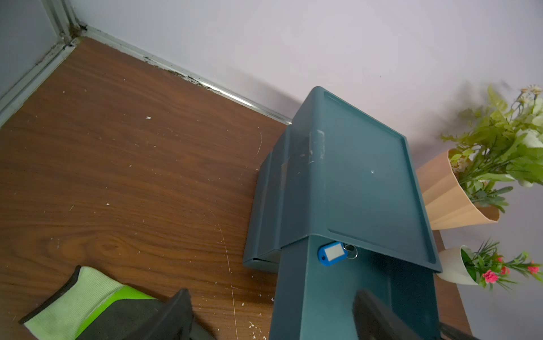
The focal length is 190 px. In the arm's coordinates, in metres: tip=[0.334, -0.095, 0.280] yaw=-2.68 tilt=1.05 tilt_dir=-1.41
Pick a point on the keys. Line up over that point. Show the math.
Keys: at (331, 254)
Going straight down, the gripper lands at: (196, 296)
Gap right in the picture ≈ 0.134 m
Gap up in the picture ≈ 0.044 m
Picture right, in the arm's axes = (cos(yaw), sin(yaw)) = (cos(-2.68), sin(-2.68)) = (-0.895, -0.445)
Picture up, in the arm's axes = (-sin(yaw), cos(yaw)) = (0.445, -0.895)
Move = gap right × picture right + gap up × picture up = 0.134 × (-0.895, -0.445) + 0.044 × (0.445, -0.895) = (-0.100, -0.099) m
Goal = tip + move = (0.334, -0.095) + (-0.100, -0.099) = (0.234, -0.194) m
Length of the move = √((-0.100)² + (-0.099)²) = 0.141 m
Already lined up (within 0.02 m)? 0.141 ≥ 0.02, so no
